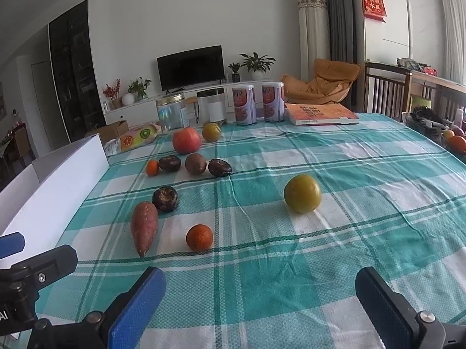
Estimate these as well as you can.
<question>Would a coin placed midway between the red apple and the yellow-green fruit at pixel (303, 193) be on the left of the yellow-green fruit at pixel (303, 193) in the photo?</question>
<answer>yes</answer>
<question>A list of the two items meant to run from left to right was accidentally written right to left. Which item heads that mistaken list, the dark lumpy fruit at pixel (165, 198) or the yellow-green fruit at pixel (303, 193)?</question>
<answer>the yellow-green fruit</answer>
